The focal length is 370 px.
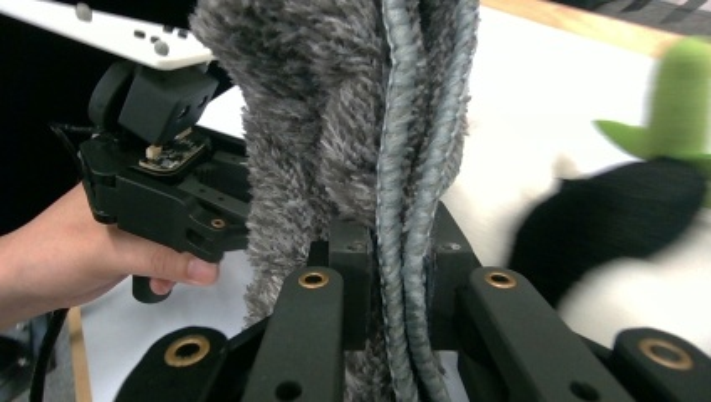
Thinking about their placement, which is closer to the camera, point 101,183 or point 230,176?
point 101,183

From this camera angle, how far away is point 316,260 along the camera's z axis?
83 millimetres

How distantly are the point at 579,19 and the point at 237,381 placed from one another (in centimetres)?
45.0

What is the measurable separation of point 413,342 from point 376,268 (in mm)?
18

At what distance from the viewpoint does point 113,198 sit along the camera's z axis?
0.16 meters

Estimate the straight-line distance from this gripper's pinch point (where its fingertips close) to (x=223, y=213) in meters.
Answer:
0.09

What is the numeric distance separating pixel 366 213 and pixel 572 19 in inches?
15.91

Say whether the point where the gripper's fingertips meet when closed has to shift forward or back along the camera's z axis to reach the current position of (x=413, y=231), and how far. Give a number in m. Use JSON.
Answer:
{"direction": "back", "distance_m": 0.033}

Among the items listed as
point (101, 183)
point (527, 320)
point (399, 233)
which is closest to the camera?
point (527, 320)

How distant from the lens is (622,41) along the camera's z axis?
1.121 ft

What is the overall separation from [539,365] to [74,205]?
0.668 ft

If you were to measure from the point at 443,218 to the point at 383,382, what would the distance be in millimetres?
42

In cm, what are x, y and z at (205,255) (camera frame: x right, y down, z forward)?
(-6.9, 2.6, 16.9)

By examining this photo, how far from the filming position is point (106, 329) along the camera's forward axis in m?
0.30

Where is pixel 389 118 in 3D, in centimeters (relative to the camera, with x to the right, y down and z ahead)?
(0.7, -1.7, 7.7)

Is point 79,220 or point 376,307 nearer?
point 376,307

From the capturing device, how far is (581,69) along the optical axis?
1.029 ft

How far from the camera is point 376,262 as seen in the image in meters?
0.09

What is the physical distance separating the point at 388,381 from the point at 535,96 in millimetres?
299

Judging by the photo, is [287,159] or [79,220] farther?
[79,220]

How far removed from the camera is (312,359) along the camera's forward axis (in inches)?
2.05

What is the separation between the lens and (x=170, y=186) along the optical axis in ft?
0.55

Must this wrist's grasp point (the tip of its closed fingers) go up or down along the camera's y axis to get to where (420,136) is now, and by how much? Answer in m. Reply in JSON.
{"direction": "up", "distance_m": 0.020}

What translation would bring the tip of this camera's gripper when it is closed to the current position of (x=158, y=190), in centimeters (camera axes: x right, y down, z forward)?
(-9.7, -1.1, 5.1)

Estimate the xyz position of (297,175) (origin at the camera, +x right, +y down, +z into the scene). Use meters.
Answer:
(-0.015, -0.007, 0.095)

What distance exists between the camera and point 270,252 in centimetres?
10.2

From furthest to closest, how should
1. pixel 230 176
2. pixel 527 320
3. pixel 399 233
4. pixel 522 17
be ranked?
pixel 522 17, pixel 230 176, pixel 399 233, pixel 527 320
